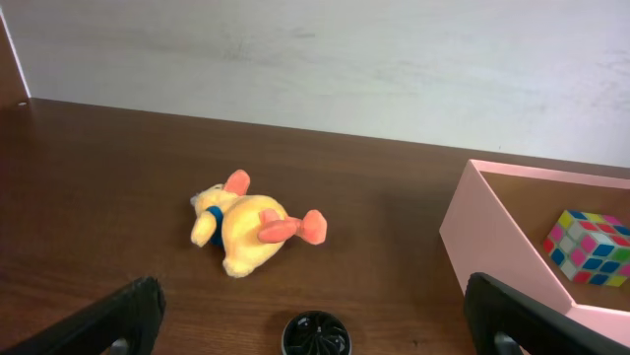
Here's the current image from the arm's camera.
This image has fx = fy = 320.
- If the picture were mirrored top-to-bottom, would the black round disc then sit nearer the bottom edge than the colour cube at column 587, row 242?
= no
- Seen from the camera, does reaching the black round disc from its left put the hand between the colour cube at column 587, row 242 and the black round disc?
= no
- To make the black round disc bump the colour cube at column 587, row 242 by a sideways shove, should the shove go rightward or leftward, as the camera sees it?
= rightward
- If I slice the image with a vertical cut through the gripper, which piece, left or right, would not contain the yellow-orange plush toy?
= right
